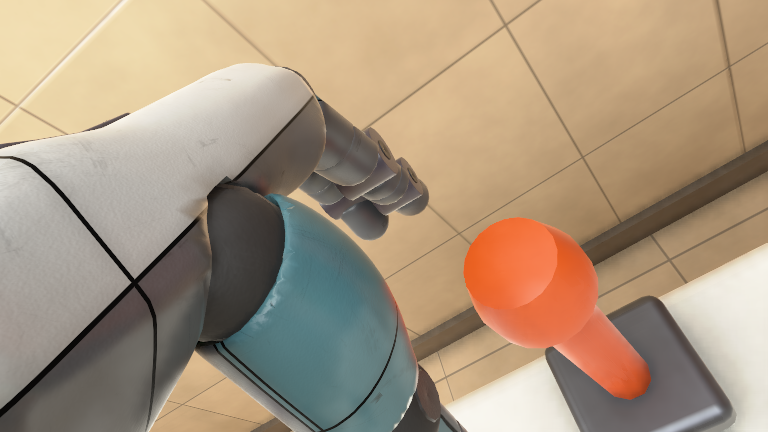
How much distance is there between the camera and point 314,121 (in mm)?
144

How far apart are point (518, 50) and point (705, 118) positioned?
1.521 ft

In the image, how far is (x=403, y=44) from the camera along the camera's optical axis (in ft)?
2.460

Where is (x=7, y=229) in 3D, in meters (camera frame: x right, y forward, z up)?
(-0.048, 0.068, -0.002)

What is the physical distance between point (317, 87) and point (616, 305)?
855 millimetres

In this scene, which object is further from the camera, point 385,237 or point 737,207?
point 737,207

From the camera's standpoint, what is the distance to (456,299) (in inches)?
50.68

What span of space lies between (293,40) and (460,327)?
0.883 metres

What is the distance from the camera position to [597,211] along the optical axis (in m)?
1.154

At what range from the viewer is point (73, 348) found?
0.066 metres

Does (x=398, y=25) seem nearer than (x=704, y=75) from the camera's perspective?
Yes

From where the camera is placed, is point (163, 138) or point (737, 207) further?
point (737, 207)

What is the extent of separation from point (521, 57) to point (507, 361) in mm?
772

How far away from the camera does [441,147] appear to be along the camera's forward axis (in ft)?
2.988

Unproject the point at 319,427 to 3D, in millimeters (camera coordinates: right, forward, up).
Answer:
(-13, 111, -44)

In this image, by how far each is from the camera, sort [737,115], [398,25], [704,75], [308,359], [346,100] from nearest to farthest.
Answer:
[308,359], [398,25], [346,100], [704,75], [737,115]

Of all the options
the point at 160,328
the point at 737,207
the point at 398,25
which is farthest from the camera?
the point at 737,207

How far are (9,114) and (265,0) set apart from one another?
0.366 metres

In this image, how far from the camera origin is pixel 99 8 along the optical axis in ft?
2.046

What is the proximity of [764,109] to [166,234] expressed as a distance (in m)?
1.241

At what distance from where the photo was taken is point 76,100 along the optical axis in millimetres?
699

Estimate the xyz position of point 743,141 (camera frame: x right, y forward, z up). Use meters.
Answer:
(0.735, 1.092, 0.152)

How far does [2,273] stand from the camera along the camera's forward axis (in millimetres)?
65
